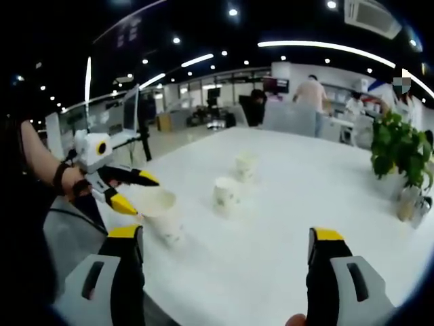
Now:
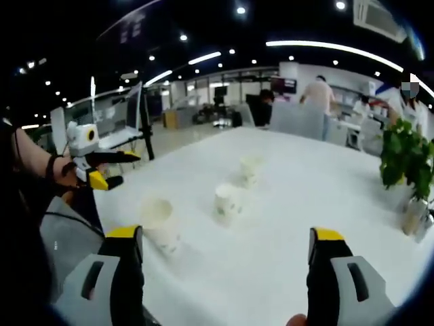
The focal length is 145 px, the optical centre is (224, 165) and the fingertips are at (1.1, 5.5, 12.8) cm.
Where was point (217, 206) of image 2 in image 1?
[216, 198]
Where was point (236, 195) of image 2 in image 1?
[233, 187]
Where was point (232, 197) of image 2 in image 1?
[231, 189]
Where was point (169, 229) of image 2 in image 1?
[172, 218]
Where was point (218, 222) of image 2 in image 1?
[217, 214]
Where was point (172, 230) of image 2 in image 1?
[175, 220]
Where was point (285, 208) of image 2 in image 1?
[281, 200]
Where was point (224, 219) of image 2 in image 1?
[224, 210]
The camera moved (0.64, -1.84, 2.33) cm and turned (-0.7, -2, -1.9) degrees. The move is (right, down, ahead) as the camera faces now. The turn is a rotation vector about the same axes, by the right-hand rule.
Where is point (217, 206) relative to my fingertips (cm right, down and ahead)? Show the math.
Match in image 1: (216, 198)
Lens distortion: too large to triangulate
Depth ≈ 29.7 cm
Right of the camera ≈ -1.5 cm
Down from the camera ≈ 8.7 cm
Offset = (right, down, depth) − fingertips = (-1.5, 8.7, 29.7) − (1.1, 5.5, 12.8) = (-2.6, 3.2, 16.9) cm
Is that point where the fingertips would close? no
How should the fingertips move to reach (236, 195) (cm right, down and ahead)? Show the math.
Match in image 1: (233, 187)
Lens distortion: too large to triangulate
Depth ≈ 28.7 cm
Right of the camera = (x − centre x) × depth / focal length = (236 − 224) × 28.7 / 145 = 2.4 cm
Down from the camera = (y − centre y) × depth / focal length = (195 − 165) × 28.7 / 145 = 5.9 cm
Offset = (right, down, depth) − fingertips = (2.4, 5.9, 28.7) − (1.1, 5.5, 12.8) = (1.3, 0.4, 15.9) cm
Is that point where the fingertips would close? no
